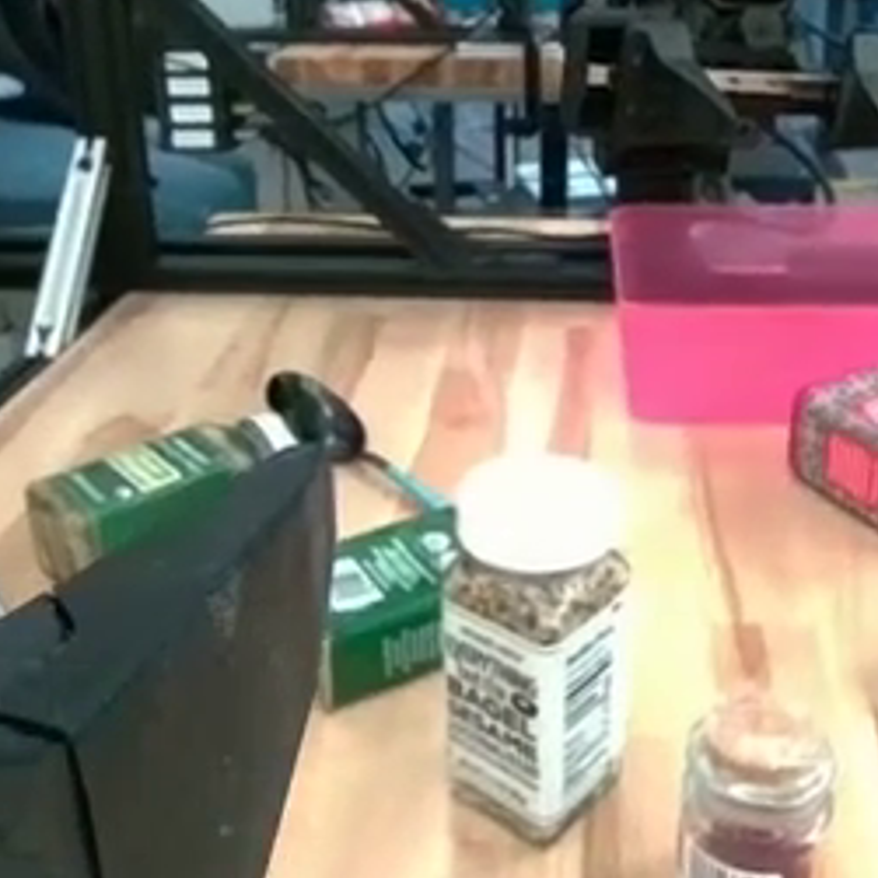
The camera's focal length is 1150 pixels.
- Estimate how far the white-lidded spice jar located at (x=536, y=666) lies from the white lid located at (x=536, y=498) in the physical scene. (in cm) No need to be exact.
- 5 centimeters
- For this image, determine the depth of the white-lidded spice jar located at (x=536, y=666). (in cm) No need to be exact.
- 31 centimeters
- Report the longest visible dimension of the white-lidded spice jar located at (x=536, y=666). (in cm) No need to be exact.
- 11 centimeters
- Before I do anything, I need to know how wide the white-lidded spice jar located at (x=536, y=666) is. (in cm) No need to be exact.
- 5 centimeters
- From this photo, how wide is the white lid located at (x=536, y=498)? (in cm) No need to be exact.
- 4 centimeters
